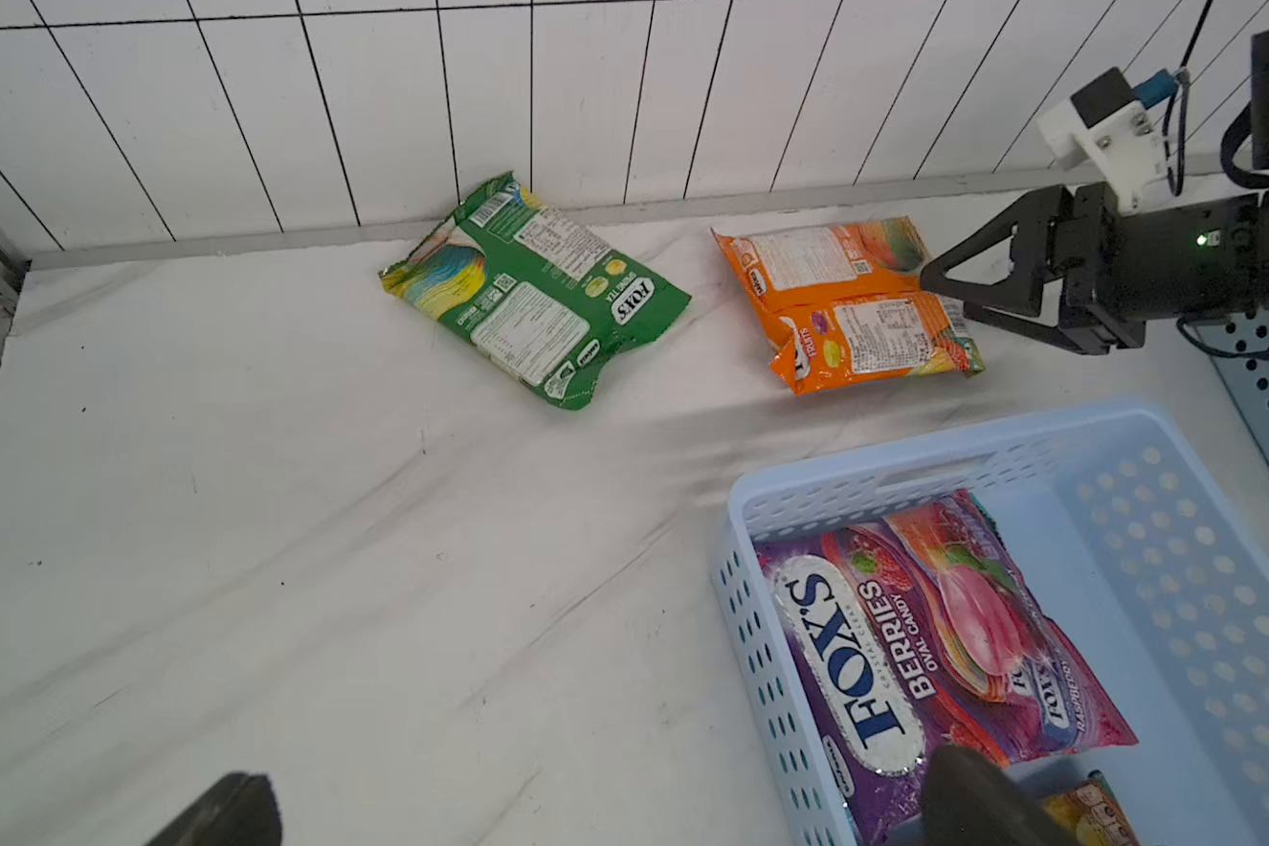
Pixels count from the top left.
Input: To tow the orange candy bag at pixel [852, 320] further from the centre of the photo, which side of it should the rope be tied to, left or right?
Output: right
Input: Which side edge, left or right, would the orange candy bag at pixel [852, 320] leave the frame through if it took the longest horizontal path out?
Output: left
